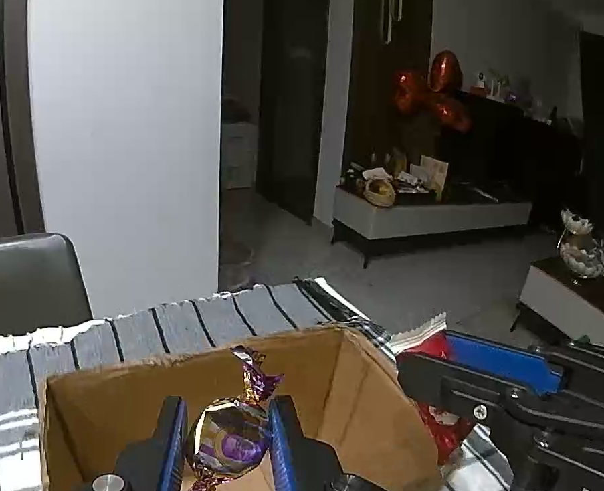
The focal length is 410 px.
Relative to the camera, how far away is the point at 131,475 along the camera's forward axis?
0.073 metres

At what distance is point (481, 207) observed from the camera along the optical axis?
2.854 meters

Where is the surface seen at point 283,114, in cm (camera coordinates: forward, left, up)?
(311.9, 11.8, 102.7)

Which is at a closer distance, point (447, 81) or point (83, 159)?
point (83, 159)

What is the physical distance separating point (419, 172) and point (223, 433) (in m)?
2.717

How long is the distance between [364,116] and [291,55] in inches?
34.30

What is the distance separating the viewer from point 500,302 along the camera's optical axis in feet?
7.468

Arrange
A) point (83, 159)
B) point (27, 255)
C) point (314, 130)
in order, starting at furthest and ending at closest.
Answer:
point (314, 130), point (83, 159), point (27, 255)

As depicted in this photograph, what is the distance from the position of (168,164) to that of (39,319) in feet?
2.772

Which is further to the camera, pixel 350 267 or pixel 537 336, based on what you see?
pixel 350 267

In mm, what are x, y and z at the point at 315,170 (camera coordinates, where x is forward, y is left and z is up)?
(2868, -103, 524)

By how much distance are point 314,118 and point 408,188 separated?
0.833 m

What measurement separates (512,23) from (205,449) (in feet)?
12.885

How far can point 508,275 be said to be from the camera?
2648 mm

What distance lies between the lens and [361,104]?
244.6 cm

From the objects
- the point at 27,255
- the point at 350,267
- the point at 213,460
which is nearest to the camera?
the point at 213,460

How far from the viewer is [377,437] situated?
0.961 feet

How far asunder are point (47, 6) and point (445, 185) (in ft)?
8.132

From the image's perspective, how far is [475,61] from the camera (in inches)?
110.27

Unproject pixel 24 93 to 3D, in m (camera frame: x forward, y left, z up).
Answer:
(0.932, 0.763, 0.477)

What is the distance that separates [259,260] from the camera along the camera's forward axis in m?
2.386

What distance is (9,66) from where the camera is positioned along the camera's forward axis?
0.874 meters

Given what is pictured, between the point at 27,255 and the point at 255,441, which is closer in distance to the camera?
the point at 255,441
